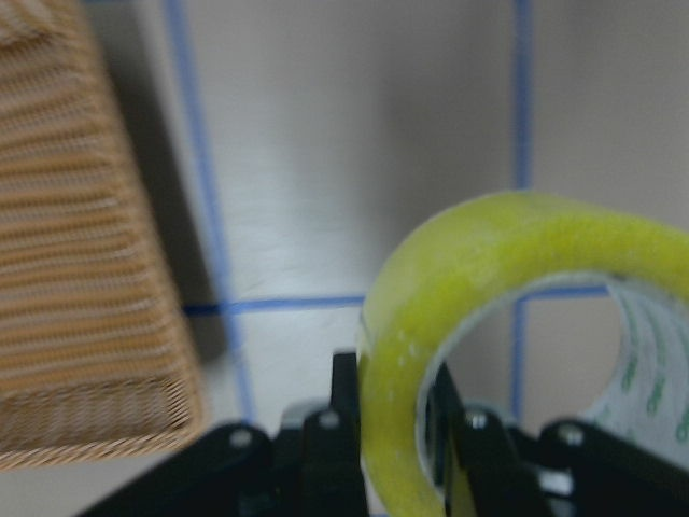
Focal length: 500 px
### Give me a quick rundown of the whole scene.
A black gripper has a yellow roll of tape at its fingers, with green print visible on the inside of the roll's core. Below is a pale surface marked with a grid of blue lines. A tan woven basket sits on the left, and it looks empty in the part that's visible.

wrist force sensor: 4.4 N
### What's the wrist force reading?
The wrist force sensor reads 4.4 N.

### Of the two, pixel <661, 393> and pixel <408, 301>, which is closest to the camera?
pixel <408, 301>

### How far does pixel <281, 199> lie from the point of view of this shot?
around 39.1 cm

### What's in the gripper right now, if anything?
A yellow roll of tape

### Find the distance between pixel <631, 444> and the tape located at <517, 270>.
around 4.1 cm

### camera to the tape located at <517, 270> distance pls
around 11.3 cm

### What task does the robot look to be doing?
It looks like it's moving a roll of tape, possibly to or from the woven basket.

